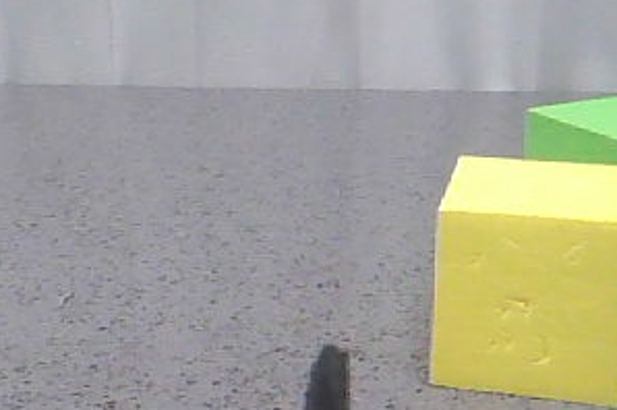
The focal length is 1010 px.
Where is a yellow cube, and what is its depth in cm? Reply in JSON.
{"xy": [539, 243], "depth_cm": 30.6}
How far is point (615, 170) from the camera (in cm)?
34.5
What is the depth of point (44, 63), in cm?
77.2
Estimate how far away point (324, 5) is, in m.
0.74
